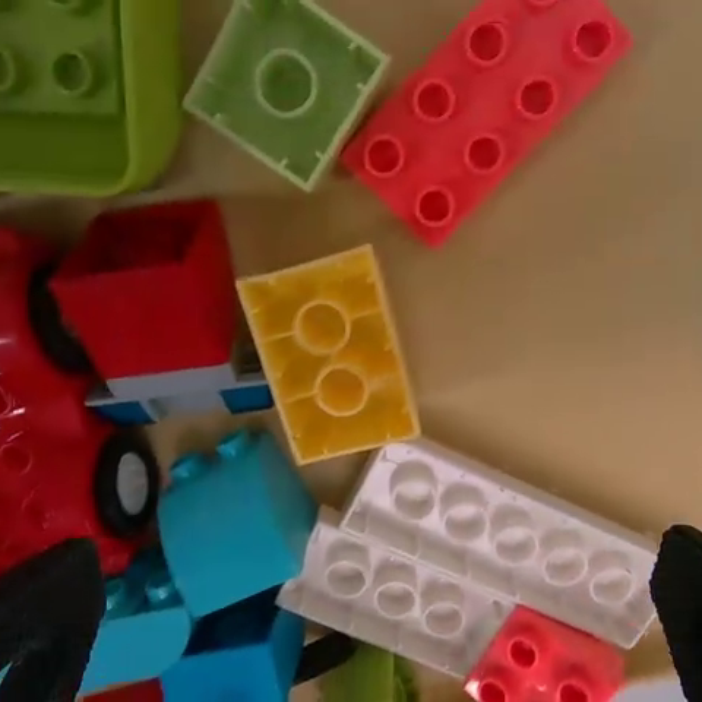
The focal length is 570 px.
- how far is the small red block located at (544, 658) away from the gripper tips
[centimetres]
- 9.5 cm
